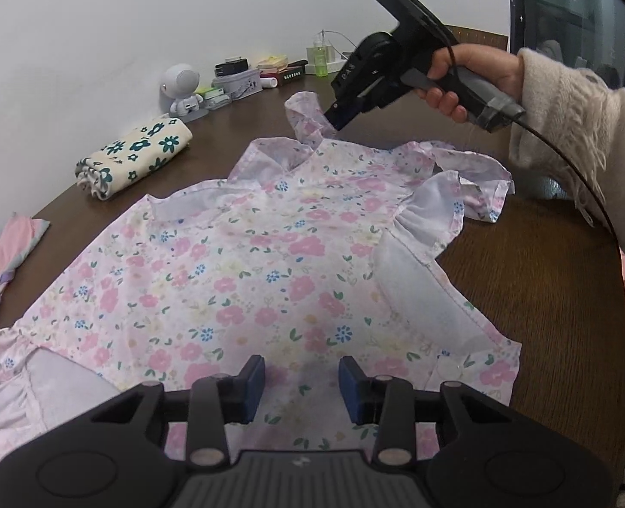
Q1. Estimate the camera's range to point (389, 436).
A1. The depth is 0.065 meters.

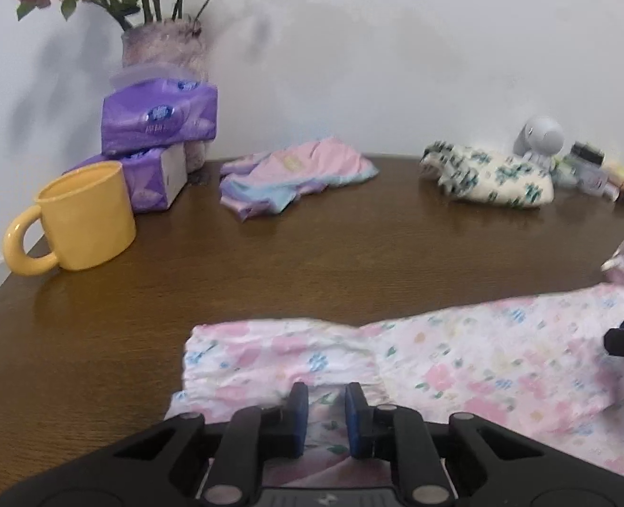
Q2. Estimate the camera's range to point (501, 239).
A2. The depth is 0.346 meters.

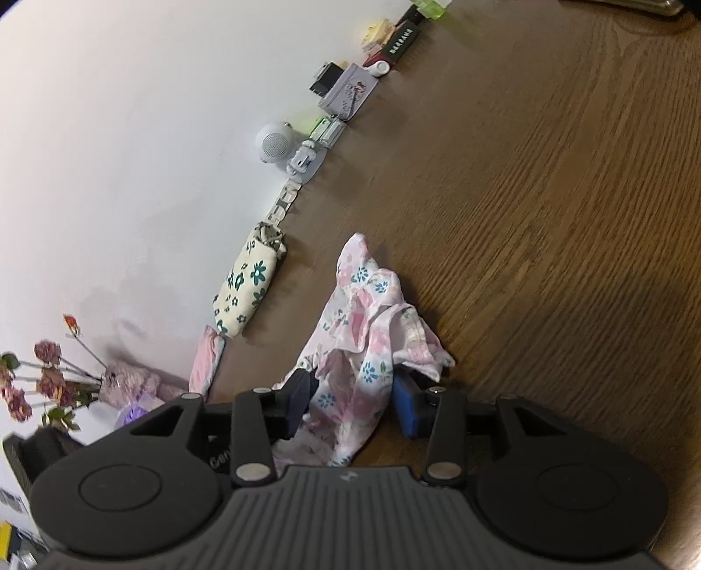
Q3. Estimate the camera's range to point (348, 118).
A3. The depth is 0.544 meters.

